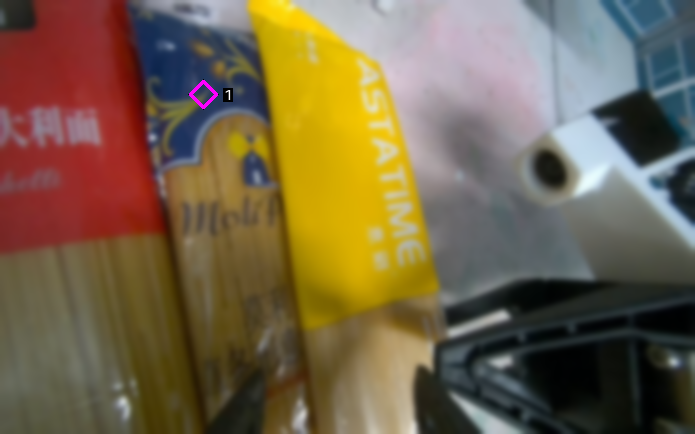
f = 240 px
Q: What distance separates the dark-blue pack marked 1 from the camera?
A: Looks like 9.9cm.
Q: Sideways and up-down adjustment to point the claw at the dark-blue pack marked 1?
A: Shift it 5.3cm left and 9.2cm up.
